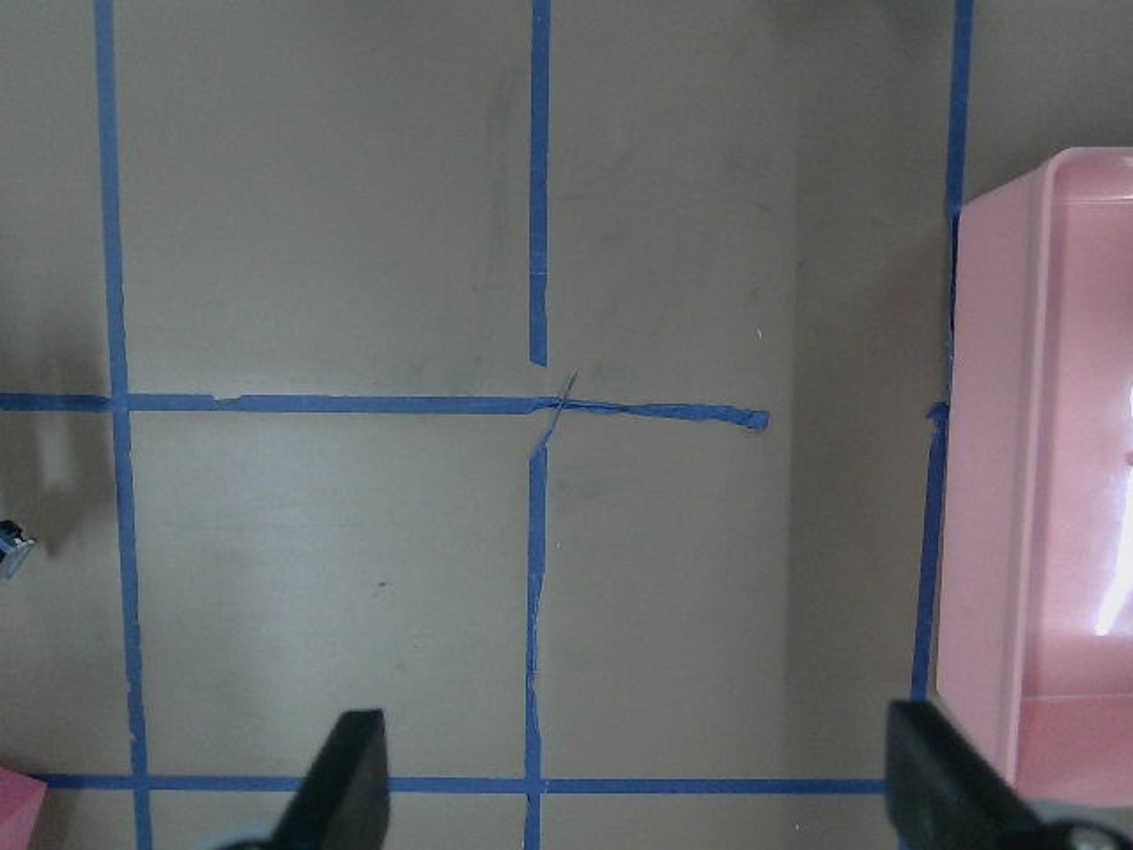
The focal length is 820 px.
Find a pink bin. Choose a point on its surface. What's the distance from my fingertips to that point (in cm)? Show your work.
Where the fingertips would meet: pixel (631, 724), depth ≈ 16.0 cm
Pink bin: pixel (1071, 721), depth ≈ 48.0 cm
Ahead = object depth − fingertip depth = 48.0 − 16.0 = 32.0 cm
Right of the fingertips ≈ 28.3 cm
Down from the fingertips ≈ 11.5 cm
Distance = √(ahead² + right² + down²) = √(32.0² + 28.3² + 11.5²) = 44.2 cm
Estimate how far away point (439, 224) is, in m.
0.464
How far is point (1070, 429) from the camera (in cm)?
48.2
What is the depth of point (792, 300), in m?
0.472
